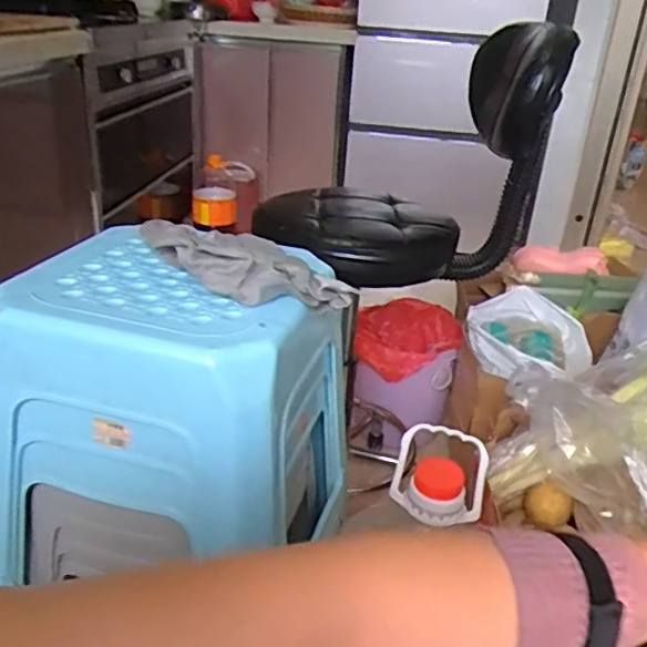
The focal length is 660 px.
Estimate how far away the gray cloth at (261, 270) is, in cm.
66.4
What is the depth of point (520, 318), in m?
1.271
